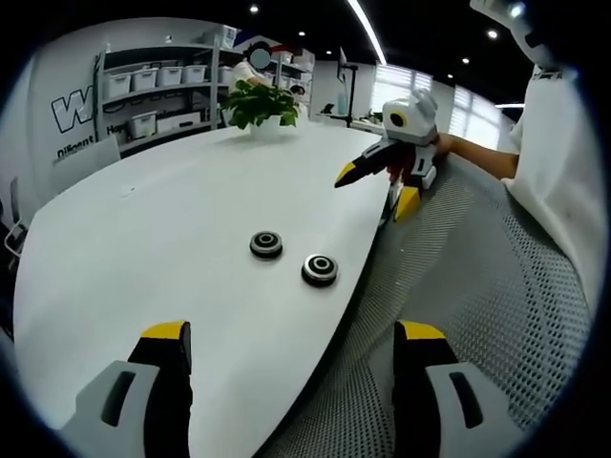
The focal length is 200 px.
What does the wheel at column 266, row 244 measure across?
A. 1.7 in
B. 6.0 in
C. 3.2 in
A
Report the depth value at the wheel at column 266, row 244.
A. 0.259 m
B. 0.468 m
A
